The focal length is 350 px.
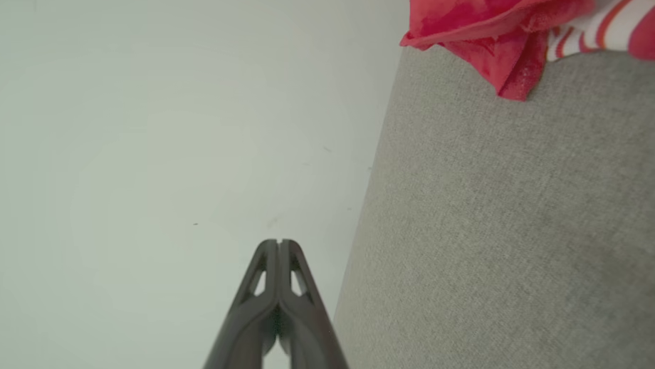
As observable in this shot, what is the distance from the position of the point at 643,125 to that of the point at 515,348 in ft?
0.341

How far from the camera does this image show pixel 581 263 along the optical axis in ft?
0.472

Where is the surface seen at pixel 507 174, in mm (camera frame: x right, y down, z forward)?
(90, -4, 190)

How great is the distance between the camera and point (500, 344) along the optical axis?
175mm

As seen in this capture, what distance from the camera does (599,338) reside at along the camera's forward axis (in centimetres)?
13.1

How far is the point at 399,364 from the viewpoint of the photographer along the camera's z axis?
27.9 centimetres

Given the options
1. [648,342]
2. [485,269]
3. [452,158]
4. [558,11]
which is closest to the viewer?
[648,342]

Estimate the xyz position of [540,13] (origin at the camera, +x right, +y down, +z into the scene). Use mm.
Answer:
(80, -64, 149)

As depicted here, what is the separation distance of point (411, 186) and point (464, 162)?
7.6 centimetres

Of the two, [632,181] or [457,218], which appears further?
[457,218]

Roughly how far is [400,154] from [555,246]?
196 millimetres

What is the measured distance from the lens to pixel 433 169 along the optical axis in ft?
0.873

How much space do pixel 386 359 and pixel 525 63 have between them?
0.252 metres

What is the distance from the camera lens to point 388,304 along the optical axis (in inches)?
12.66

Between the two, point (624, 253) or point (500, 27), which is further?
point (500, 27)

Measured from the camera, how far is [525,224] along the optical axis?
0.173m

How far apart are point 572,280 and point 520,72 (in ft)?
0.331

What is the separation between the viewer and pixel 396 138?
14.27 inches

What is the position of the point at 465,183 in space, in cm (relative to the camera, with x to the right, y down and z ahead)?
(8.2, 0.0, 22.3)

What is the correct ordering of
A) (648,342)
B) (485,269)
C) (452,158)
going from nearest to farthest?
(648,342) → (485,269) → (452,158)

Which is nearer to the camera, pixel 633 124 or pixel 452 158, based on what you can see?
pixel 633 124

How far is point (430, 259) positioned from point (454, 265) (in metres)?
0.032

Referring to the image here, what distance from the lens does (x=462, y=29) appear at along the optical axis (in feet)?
0.581
